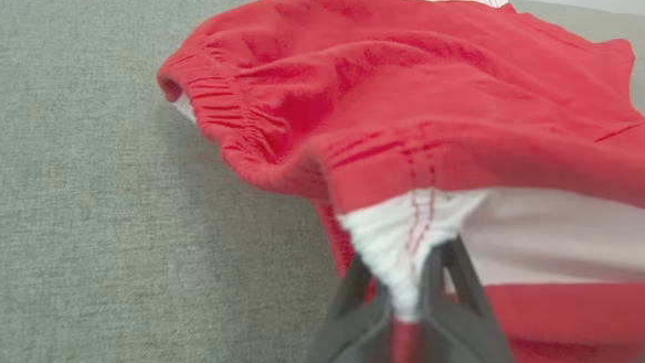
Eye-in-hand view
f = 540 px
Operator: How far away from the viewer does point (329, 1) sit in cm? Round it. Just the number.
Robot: 31
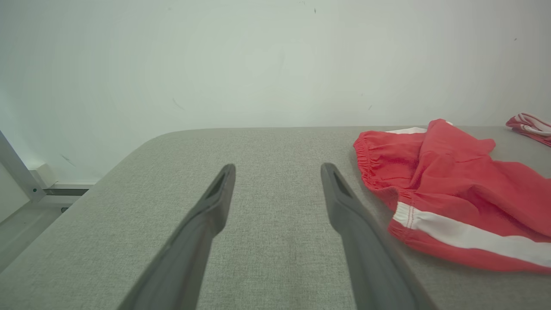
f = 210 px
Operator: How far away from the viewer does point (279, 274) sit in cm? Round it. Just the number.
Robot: 20
